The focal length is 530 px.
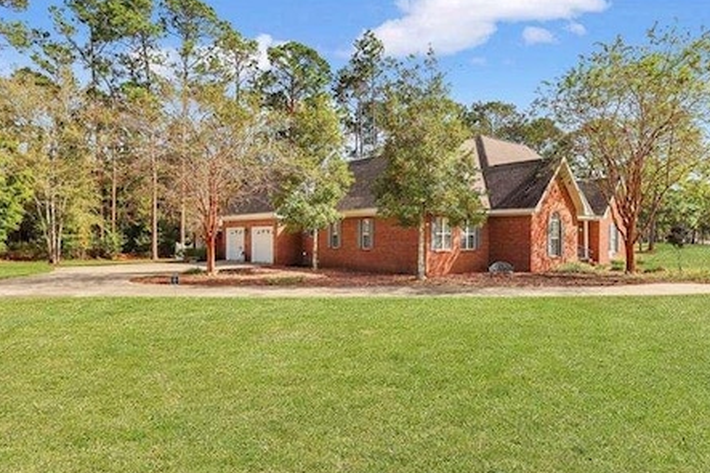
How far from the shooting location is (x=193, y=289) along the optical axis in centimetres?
1675

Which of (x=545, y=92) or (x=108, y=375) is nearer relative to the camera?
(x=108, y=375)

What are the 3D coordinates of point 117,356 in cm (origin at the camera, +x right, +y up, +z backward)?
(-360, -184, -839)

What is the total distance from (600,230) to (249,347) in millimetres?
24200

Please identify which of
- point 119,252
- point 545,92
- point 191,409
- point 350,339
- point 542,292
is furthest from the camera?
point 119,252

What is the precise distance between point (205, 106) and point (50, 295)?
338 inches

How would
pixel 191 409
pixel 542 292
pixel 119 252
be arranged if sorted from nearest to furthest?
pixel 191 409, pixel 542 292, pixel 119 252

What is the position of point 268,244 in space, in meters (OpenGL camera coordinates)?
(-4.51, -0.43, -28.43)

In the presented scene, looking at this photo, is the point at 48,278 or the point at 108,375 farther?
the point at 48,278

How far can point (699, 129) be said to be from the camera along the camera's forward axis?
732 inches

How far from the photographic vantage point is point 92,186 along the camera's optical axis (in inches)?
1339

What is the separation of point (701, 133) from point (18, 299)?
22.5 meters

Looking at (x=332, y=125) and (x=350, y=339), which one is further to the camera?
(x=332, y=125)

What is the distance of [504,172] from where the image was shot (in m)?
23.7

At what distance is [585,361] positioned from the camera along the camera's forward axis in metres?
7.65

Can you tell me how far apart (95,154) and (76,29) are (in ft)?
34.2

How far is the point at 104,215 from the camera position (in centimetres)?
3808

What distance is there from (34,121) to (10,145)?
8.59m

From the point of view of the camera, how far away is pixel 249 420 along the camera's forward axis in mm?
6008

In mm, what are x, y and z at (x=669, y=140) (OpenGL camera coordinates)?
(11809, 3612, -19001)

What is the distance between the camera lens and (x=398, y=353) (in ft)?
26.9

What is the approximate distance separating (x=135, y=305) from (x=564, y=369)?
31.7 ft

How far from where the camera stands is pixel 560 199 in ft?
73.9
